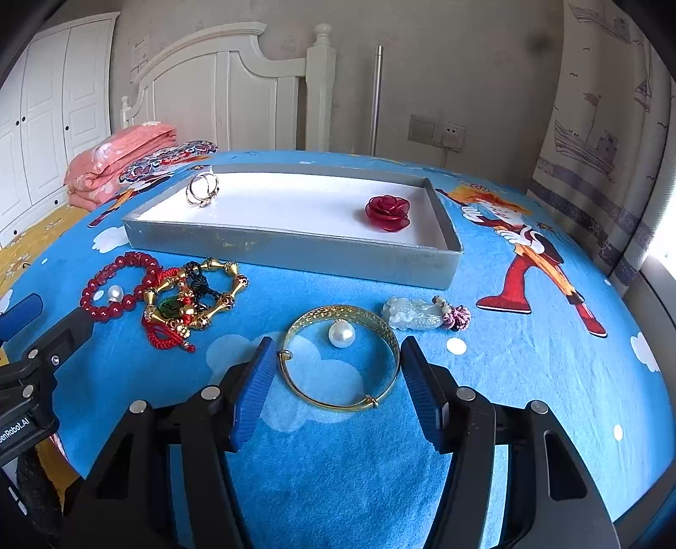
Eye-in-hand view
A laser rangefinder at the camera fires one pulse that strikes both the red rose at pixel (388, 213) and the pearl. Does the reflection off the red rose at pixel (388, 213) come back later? yes
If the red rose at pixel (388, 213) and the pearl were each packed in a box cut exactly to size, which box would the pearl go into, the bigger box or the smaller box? the smaller box
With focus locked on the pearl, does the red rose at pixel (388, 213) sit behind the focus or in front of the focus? behind the focus
